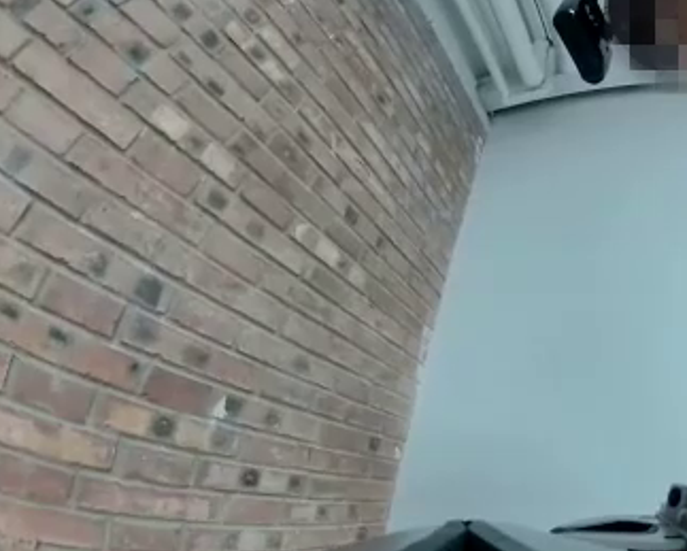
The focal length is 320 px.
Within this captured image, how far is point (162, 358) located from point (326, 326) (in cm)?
32.3

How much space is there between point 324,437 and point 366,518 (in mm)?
281

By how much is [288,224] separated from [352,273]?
0.612 ft

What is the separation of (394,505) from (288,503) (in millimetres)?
345

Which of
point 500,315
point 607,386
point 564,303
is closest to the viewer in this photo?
point 607,386

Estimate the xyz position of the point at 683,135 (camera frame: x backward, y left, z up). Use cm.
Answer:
(-74.7, -112.2, 62.2)

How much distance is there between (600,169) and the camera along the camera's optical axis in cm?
89.9

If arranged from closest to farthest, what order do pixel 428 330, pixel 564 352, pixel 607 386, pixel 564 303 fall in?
pixel 607 386 → pixel 564 352 → pixel 564 303 → pixel 428 330

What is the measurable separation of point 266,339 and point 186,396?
0.561 feet

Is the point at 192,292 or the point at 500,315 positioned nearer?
the point at 192,292

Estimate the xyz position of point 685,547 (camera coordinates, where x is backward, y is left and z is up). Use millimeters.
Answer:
(-79, -215, -173)

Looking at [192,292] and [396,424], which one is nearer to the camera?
[192,292]

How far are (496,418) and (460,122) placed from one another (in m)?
1.131

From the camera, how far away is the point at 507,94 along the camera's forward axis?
3.875 feet

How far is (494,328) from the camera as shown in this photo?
829 mm

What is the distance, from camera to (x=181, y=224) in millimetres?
535

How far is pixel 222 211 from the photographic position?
1.911ft

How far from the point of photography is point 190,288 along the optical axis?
0.532 meters

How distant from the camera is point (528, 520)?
483 millimetres

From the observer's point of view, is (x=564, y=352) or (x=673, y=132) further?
(x=673, y=132)

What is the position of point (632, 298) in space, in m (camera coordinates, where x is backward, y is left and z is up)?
(-0.596, -0.707, -0.017)

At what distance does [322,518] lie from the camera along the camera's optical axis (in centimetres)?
60.2

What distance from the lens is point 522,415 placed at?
2.085 ft
